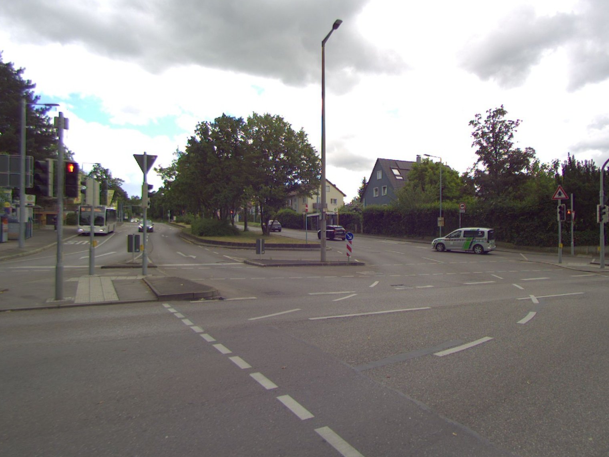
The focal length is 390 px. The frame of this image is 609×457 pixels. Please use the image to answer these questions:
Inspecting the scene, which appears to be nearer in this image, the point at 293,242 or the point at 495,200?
the point at 293,242

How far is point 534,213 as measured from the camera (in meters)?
31.2

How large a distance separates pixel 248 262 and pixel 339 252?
8160 millimetres

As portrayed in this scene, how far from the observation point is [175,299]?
9204mm

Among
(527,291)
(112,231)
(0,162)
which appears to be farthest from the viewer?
(112,231)

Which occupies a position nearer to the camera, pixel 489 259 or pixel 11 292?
pixel 11 292

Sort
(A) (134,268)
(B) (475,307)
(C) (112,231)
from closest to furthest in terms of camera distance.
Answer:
(B) (475,307) → (A) (134,268) → (C) (112,231)

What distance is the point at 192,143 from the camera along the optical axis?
3634 centimetres

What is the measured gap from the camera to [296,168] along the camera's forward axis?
3724 centimetres

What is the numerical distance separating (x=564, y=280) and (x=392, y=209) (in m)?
33.1

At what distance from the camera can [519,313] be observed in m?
7.46

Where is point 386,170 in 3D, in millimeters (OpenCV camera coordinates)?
(12357, -8437, 58725)

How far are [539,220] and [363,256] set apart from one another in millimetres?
17803

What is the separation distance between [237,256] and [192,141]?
61.7ft

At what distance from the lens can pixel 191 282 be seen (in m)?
11.0

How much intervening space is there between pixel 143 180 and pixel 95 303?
6.23m

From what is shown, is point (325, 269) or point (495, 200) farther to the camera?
point (495, 200)

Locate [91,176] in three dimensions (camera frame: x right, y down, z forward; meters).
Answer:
(-7.30, -1.72, 13.84)

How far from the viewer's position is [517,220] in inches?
1249

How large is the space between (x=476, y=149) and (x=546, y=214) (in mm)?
7946

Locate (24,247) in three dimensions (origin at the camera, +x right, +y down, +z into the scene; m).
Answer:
(-15.24, 1.00, 22.11)

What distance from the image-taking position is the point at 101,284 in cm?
1087

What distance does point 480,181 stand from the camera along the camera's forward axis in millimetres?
33376
